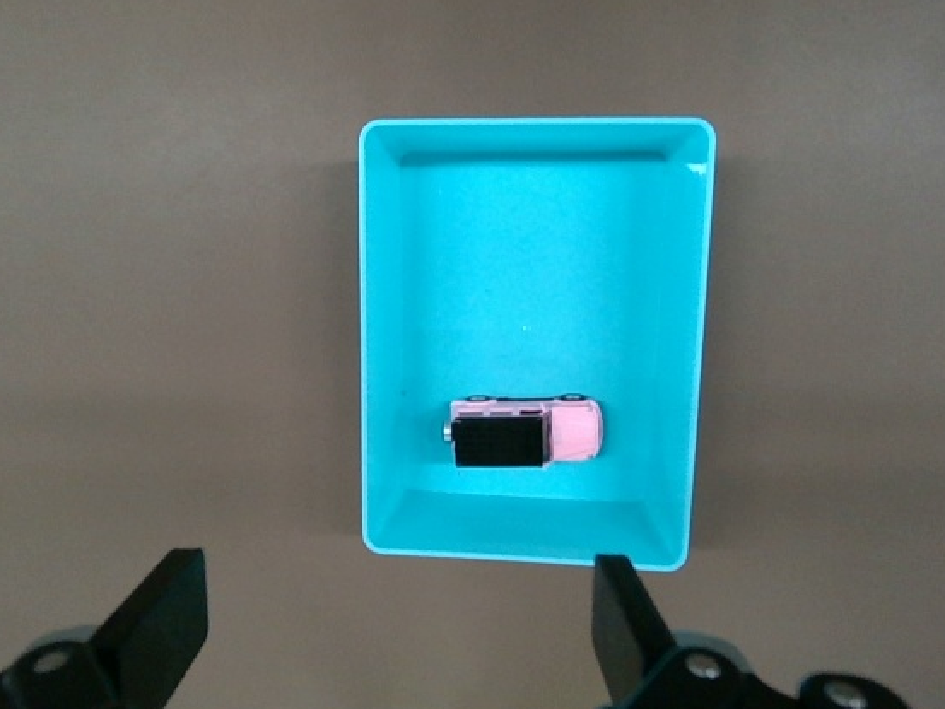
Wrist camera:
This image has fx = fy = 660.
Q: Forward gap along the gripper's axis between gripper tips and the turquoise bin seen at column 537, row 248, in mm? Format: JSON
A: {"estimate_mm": 405}
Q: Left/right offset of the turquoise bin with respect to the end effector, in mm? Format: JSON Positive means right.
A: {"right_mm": 89}
